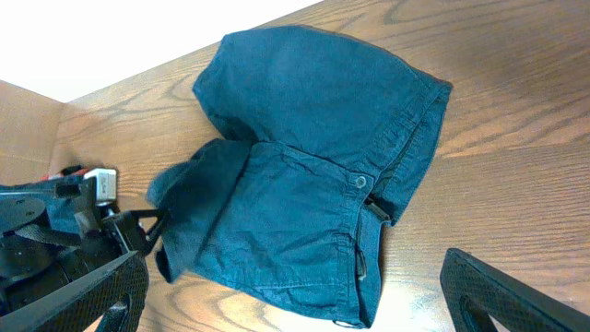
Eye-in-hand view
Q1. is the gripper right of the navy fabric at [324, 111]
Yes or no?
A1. No.

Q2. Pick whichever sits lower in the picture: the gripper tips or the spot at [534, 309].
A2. The spot at [534, 309].

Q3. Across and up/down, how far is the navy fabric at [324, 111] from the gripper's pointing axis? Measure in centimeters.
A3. right 5.2, then down 5.7

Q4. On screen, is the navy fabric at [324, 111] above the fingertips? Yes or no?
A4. Yes.

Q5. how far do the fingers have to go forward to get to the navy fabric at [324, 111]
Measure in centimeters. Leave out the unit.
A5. 42.8

